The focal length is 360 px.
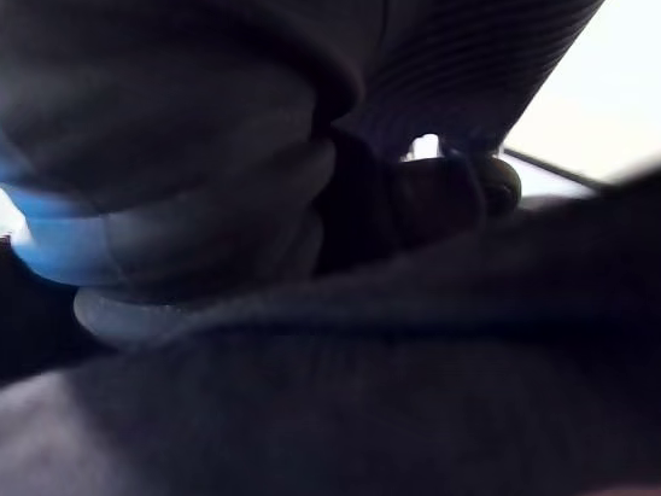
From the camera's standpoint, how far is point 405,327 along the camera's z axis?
4.4cm

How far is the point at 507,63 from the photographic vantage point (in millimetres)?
67

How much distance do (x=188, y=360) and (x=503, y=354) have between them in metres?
0.04

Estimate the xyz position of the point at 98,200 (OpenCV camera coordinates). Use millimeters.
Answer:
(-34, -7, 54)

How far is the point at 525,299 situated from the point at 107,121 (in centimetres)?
5.5

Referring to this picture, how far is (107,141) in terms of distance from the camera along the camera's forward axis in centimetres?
4.8

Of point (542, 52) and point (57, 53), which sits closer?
point (57, 53)

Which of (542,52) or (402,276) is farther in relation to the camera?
(542,52)

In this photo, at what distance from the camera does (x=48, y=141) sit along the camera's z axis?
47mm

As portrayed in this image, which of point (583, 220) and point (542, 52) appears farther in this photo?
point (542, 52)

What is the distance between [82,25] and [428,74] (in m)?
0.05

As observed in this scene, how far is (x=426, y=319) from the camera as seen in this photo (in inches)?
1.72

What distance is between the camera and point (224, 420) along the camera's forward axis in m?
0.04

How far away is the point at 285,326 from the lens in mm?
47

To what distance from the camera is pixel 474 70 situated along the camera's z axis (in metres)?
0.07

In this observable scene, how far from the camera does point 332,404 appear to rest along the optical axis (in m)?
0.04

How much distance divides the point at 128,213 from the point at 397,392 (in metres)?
0.05

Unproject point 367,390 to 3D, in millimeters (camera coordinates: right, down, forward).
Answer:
(4, 16, 40)

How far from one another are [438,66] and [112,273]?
66 mm

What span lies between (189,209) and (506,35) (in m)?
0.06

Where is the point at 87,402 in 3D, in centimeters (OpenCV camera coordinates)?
(-3.0, 1.9, 4.5)
